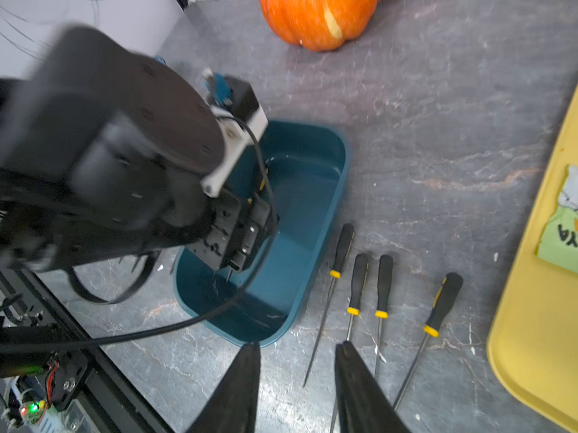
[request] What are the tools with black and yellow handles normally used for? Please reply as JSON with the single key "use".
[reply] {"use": "turning screws to tighten or loosen them"}
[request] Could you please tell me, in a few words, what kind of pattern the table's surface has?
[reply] Grey, stone-like marbling with pale veins
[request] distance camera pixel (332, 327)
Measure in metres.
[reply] 0.273 meters.
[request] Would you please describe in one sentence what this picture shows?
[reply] A robot arm reaches over a teal bin on a grey table, with four screwdrivers lying beside it, a yellow tray to the right and an orange pumpkin at the top.
